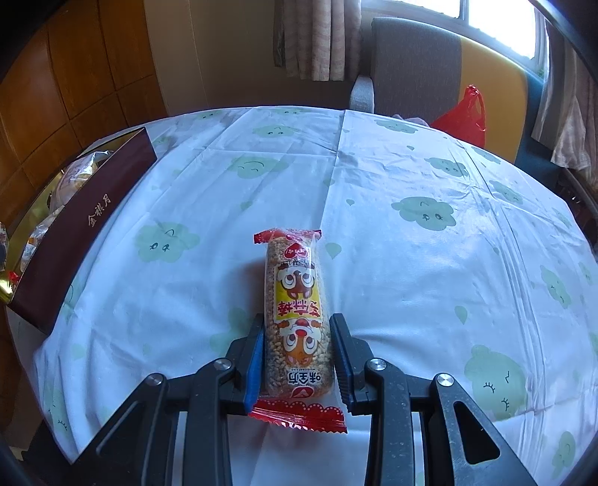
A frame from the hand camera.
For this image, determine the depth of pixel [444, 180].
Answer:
21.2 centimetres
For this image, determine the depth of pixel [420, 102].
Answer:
68.1 centimetres
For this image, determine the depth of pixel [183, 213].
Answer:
18.7 centimetres
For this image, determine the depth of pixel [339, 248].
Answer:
15.8 centimetres
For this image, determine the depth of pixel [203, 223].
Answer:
17.8 centimetres
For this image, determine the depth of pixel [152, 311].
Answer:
12.9 centimetres
